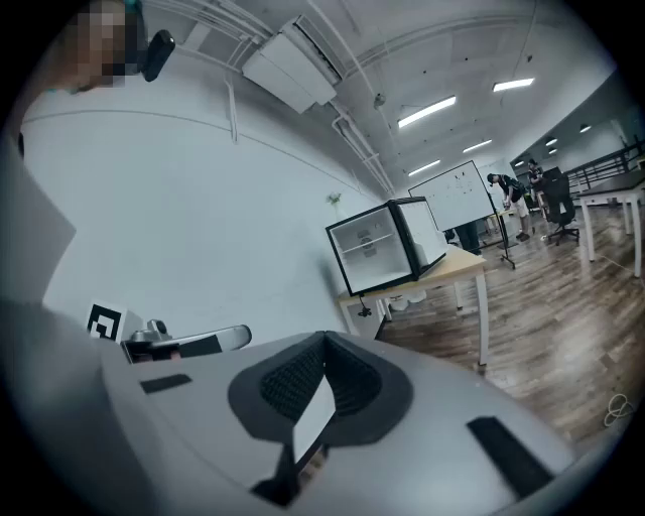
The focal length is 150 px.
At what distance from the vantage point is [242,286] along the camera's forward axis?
0.66 metres

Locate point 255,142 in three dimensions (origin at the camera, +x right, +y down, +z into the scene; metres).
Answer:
(-0.574, -0.966, 1.021)

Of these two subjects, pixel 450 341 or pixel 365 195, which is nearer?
pixel 450 341

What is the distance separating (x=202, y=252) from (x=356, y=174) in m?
3.81

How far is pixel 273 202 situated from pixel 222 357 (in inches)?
42.55

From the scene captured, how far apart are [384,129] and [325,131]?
1710mm

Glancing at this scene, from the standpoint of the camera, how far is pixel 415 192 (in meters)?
2.31

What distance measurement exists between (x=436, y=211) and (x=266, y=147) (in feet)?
8.59

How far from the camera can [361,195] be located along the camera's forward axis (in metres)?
3.13

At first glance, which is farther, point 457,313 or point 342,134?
point 342,134

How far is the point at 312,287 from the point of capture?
1.03 m

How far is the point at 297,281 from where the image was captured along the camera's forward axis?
0.94 metres

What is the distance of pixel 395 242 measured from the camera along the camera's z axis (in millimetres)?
939

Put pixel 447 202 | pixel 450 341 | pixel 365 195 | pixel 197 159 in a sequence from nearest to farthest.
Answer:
pixel 197 159
pixel 450 341
pixel 447 202
pixel 365 195

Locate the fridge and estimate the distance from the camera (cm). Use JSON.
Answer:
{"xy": [388, 247], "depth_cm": 104.3}

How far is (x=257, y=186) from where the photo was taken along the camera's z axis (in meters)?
0.92

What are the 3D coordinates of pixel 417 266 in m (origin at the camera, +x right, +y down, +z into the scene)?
(0.530, 0.046, 0.787)

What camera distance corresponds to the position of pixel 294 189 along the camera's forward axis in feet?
4.08
